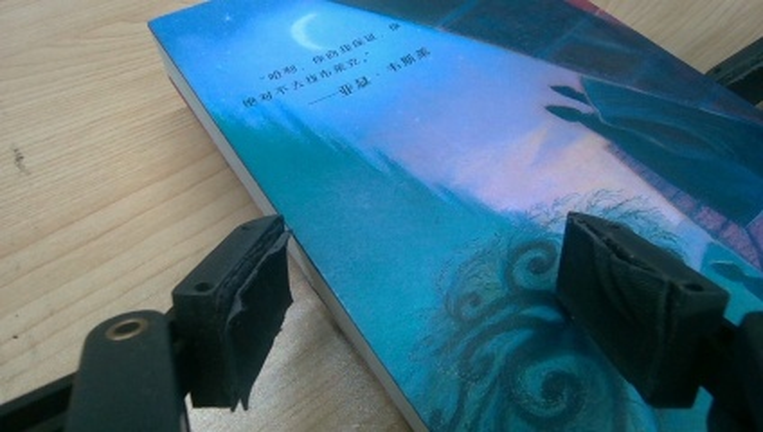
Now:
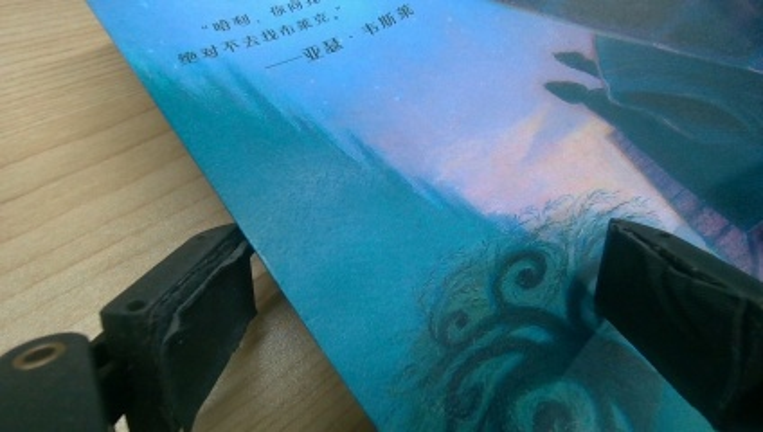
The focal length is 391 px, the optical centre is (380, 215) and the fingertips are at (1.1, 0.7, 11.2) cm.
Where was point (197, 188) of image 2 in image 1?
[244, 213]
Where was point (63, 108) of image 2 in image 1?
[148, 159]
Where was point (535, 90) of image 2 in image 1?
[538, 111]
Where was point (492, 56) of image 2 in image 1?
[498, 85]
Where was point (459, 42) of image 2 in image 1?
[470, 74]
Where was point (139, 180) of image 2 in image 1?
[200, 210]
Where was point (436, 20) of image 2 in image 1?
[449, 58]
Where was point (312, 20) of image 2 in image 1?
[345, 64]
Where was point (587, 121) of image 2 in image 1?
[585, 135]
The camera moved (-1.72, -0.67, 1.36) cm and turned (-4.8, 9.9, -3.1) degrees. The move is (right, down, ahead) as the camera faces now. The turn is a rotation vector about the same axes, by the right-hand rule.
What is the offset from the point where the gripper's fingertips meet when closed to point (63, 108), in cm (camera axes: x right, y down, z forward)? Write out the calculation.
Match in image 1: (148, 159)
Lens distortion: small
With the camera's turn undone = (148, 159) rotated by (4.8, -9.9, 3.1) degrees = (44, 99)
Parallax in x = 44 - 63 = -19 px
Pixels from centre = 44 - 380 = -336 px
Depth = (focal length * move right - pixels from centre * move ahead) / parallax = (391 * (-1.72) - (-336) * 1.36) / (-19) = (-672.52 - (-456.96)) / (-19) = -215.56 / (-19) = 11.3 cm
Right of the camera = (x - centre x) * depth / focal length = (63 - 380) * 11.3 / 391 = -9.2 cm
Down from the camera = (y - centre y) * depth / focal length = (108 - 215) * 11.3 / 391 = -3.1 cm
From the fingertips = (right, down, depth) - fingertips = (-9.2, -3.1, 11.3) - (1.1, 0.7, 11.2) = (-10.3, -3.8, 0.1) cm
Between the fingers? no
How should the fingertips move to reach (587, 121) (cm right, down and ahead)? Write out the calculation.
Match in image 1: (585, 135)
Lens distortion: small
With the camera's turn undone = (585, 135) rotated by (4.8, -9.9, 3.1) degrees = (513, 116)
Parallax in x = 513 - 587 = -74 px
Pixels from centre = 513 - 380 = 133 px
Depth = (focal length * move right - pixels from centre * move ahead) / parallax = (391 * (-1.72) - 133 * 1.36) / (-74) = (-672.52 - 180.88) / (-74) = -853.4 / (-74) = 11.5 cm
Right of the camera = (x - centre x) * depth / focal length = (587 - 380) * 11.5 / 391 = 6.1 cm
Down from the camera = (y - centre y) * depth / focal length = (121 - 215) * 11.5 / 391 = -2.8 cm
From the fingertips = (right, down, depth) - fingertips = (6.1, -2.8, 11.5) - (1.1, 0.7, 11.2) = (5.0, -3.5, 0.3) cm
Between the fingers? no
